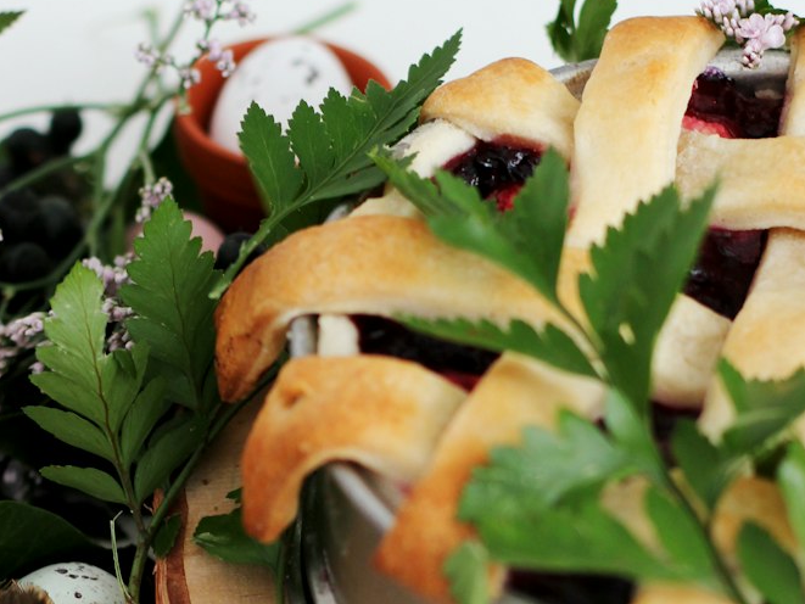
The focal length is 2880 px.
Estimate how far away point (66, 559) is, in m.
0.591
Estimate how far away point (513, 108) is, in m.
0.552
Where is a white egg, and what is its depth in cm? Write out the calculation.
Location: (275, 85)
Opposite edges: (211, 122), (334, 54)
Size in the image = √((334 − 211)² + (122 − 54)²) = 141 px
Actual size ≈ 3.4 cm
Depth = focal length × actual size / size in the image = 2880 × 3.4 / 141 = 69.4 cm
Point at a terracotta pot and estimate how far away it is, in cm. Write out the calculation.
Location: (219, 160)
Opposite edges: (196, 184), (329, 43)
Size in the image = √((329 − 196)² + (184 − 43)²) = 194 px
Actual size ≈ 4.7 cm
Depth = focal length × actual size / size in the image = 2880 × 4.7 / 194 = 69.8 cm
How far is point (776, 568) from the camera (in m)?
0.461
